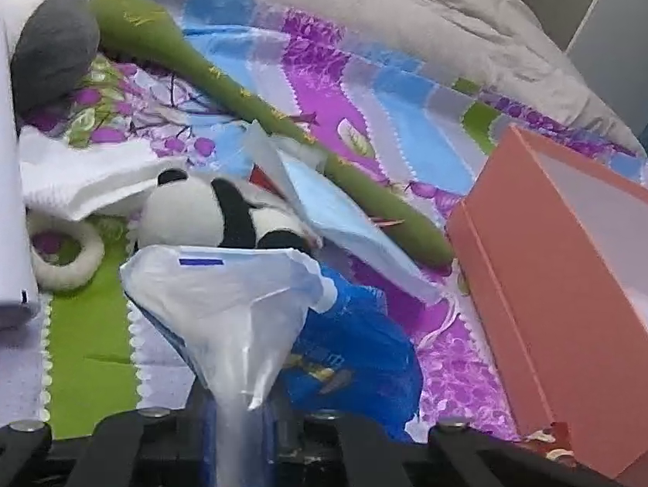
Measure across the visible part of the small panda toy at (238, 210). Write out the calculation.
Actual size ≈ 9.7 cm
Endpoints: (143, 207), (296, 213)
Size in pixels = √((296 - 143)² + (213 - 207)²) = 153 px
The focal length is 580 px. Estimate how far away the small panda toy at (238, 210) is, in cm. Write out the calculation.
Depth = focal length · actual size / size in pixels = 580 · 9.7 / 153 = 36.8 cm
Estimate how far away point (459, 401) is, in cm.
34.0
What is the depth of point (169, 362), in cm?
31.1
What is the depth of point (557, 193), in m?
0.366
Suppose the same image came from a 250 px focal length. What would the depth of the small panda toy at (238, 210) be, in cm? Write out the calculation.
Depth = focal length · actual size / size in pixels = 250 · 9.7 / 153 = 15.8 cm
